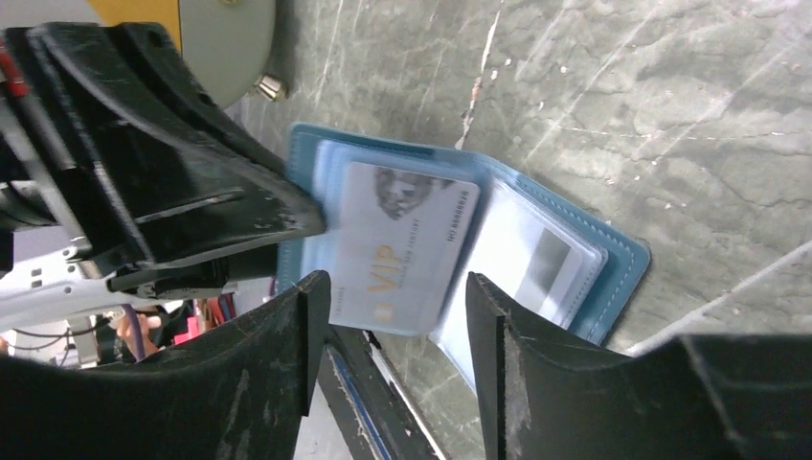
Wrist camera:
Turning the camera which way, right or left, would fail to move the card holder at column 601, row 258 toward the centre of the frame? Left
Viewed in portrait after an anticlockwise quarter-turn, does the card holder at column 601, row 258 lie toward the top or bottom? Top
